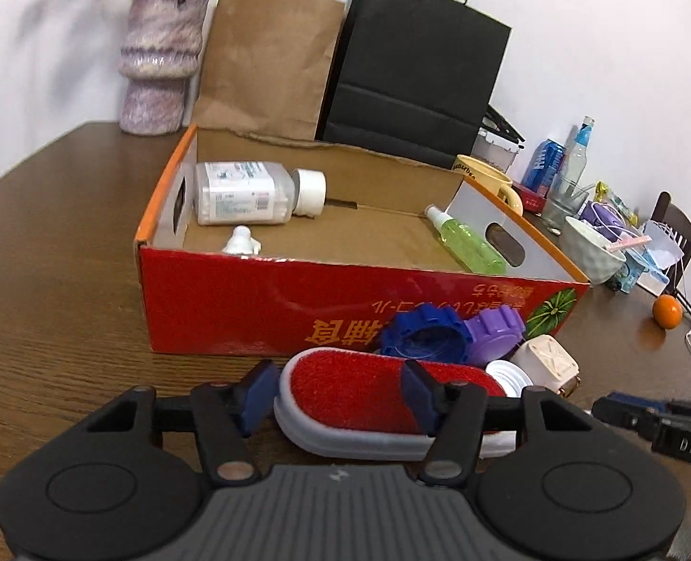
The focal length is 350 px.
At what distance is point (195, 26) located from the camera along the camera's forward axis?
387 mm

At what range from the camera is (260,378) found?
0.116m

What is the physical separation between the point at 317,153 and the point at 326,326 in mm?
231

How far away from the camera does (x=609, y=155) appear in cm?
71.3

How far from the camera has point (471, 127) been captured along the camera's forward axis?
0.530 m

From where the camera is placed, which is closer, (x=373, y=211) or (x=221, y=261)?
(x=221, y=261)

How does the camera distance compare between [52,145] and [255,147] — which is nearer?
[255,147]

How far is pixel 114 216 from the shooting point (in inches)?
10.39

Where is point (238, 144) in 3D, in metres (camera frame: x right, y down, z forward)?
(-0.106, -0.135, 0.325)

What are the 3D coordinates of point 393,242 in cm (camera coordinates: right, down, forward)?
(4.9, -3.9, 35.7)

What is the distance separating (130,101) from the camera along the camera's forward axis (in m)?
0.417

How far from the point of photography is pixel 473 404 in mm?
88

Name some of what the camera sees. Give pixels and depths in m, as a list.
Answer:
- white cap [508, 376]: 0.210 m
- red cardboard box [247, 306]: 0.164 m
- purple gear [496, 331]: 0.198 m
- cream cube [548, 362]: 0.212 m
- wooden table [58, 306]: 0.172 m
- blue gear [420, 331]: 0.186 m

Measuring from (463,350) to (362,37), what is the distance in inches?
18.08

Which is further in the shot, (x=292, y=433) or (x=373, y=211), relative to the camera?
(x=373, y=211)

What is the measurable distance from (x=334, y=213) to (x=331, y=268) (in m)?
0.223

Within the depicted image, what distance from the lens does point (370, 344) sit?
8.18 inches

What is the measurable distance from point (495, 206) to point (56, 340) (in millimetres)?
418
